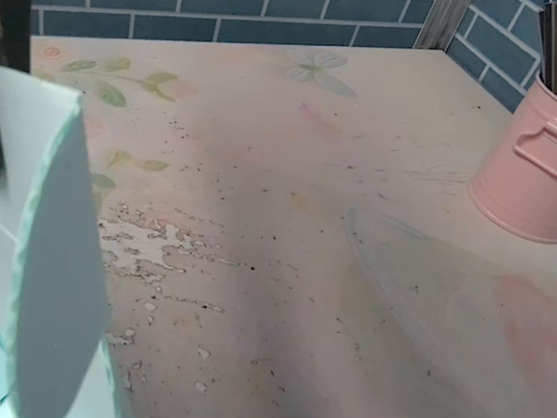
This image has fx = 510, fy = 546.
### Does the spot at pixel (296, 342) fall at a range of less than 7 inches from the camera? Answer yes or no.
no

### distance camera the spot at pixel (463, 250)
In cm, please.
I'd say 50.6 centimetres.

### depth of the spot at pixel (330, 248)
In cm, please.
45.8 centimetres or so.

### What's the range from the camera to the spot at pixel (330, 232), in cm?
47.2 centimetres from the camera.

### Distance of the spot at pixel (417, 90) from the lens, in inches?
28.0 inches.

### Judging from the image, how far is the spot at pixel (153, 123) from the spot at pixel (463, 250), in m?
Looks like 0.302 metres.

